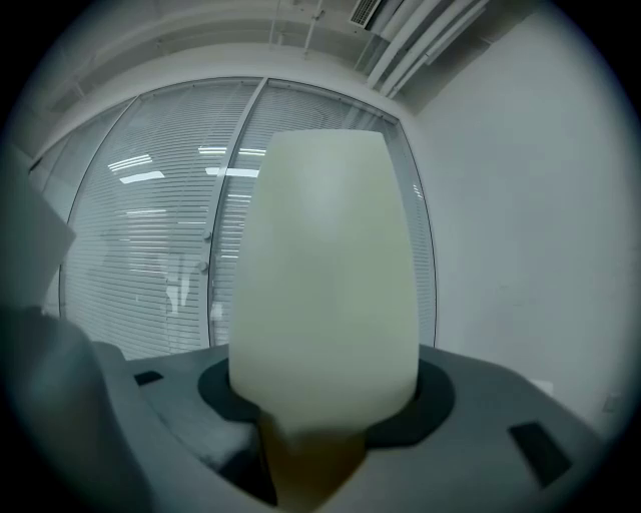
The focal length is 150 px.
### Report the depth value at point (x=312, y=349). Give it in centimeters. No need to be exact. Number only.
6

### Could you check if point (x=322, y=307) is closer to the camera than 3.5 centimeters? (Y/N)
N

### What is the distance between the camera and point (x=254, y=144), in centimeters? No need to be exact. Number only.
57

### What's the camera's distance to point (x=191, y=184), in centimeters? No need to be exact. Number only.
46

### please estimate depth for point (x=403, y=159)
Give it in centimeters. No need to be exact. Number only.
86

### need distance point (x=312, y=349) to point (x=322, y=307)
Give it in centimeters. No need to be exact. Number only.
2

